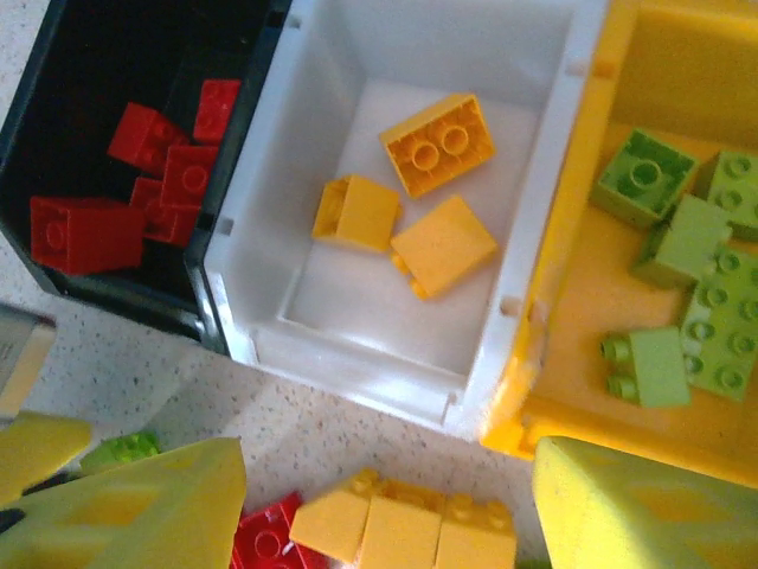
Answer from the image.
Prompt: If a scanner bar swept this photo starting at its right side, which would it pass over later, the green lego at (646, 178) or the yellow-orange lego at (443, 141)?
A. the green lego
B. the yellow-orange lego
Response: B.

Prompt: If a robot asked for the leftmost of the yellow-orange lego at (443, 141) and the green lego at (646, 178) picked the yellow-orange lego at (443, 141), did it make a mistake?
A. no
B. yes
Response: A.

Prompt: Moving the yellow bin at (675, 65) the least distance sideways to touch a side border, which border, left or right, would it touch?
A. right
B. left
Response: A.

